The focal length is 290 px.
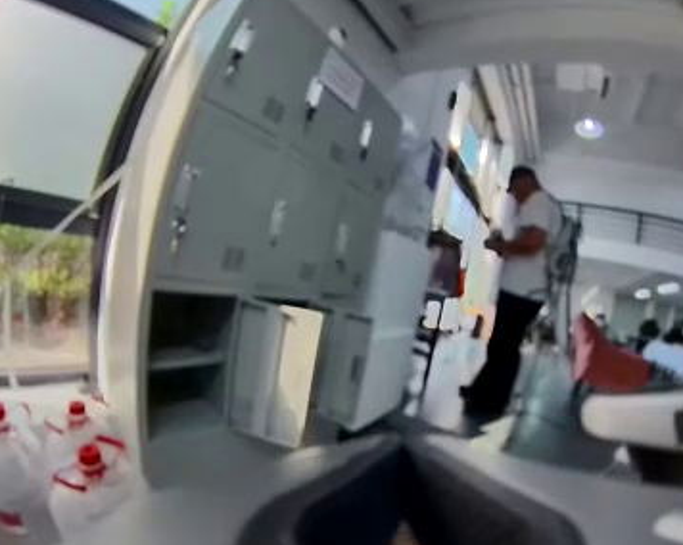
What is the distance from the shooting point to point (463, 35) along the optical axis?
4.911 feet

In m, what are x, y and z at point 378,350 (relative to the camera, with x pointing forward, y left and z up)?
(1.354, -0.175, -0.377)

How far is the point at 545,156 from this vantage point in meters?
5.475

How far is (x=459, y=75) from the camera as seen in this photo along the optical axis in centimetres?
275.2

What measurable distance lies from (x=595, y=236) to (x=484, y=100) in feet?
12.063

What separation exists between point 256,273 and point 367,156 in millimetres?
672

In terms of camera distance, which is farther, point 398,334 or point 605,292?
point 605,292

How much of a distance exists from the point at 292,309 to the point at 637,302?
21.795 feet

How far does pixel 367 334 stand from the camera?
0.997 metres

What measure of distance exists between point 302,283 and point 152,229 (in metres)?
0.511

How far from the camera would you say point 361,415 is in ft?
4.366

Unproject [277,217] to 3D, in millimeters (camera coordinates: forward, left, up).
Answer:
(903, 200, 169)

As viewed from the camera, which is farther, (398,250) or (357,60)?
(357,60)

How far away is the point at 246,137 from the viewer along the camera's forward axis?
2.529 feet

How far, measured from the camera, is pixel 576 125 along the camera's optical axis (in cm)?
437.4

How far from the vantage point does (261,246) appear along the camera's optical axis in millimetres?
877

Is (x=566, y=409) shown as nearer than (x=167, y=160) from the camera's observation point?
No

